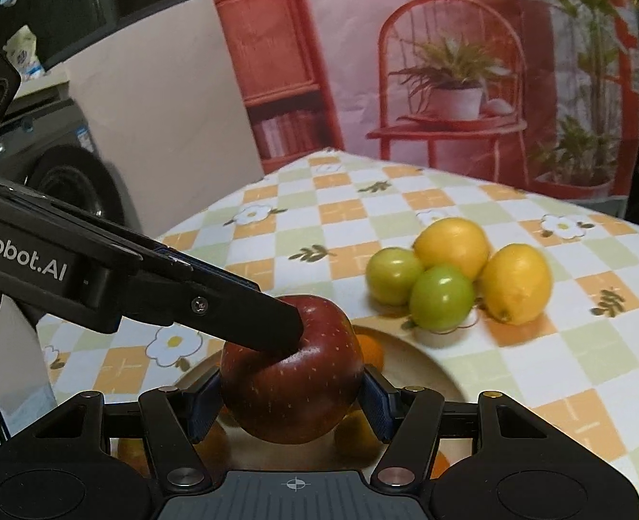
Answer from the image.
How far is the plate at <409, 356> from me, looking through this camera? (Unit: millimetres) A rough figure will do. Say it as you would aloud.
two hundred twelve millimetres

Report the depth value at the washing machine at <69, 178>. (Unit: millimetres) A rough figure will do. Say it as you would aloud.
nine hundred fifty-six millimetres

Could you tell me how far apart pixel <86, 507> and pixel <580, 174> really are? (Unit: millimetres) A rough figure will do. Say it as you would aloud.
one thousand two hundred forty-nine millimetres

Looking at this photo, what's the depth of pixel <132, 31>? (Unit: millimetres) A rough figure will do. Say it as you would aloud.
nine hundred three millimetres

